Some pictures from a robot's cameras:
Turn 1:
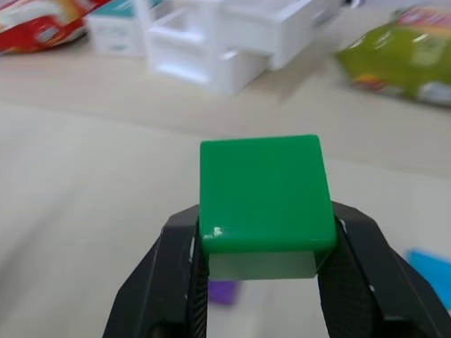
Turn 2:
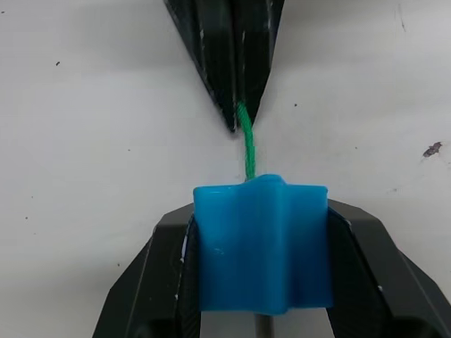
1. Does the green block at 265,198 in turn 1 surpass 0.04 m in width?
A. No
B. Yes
A
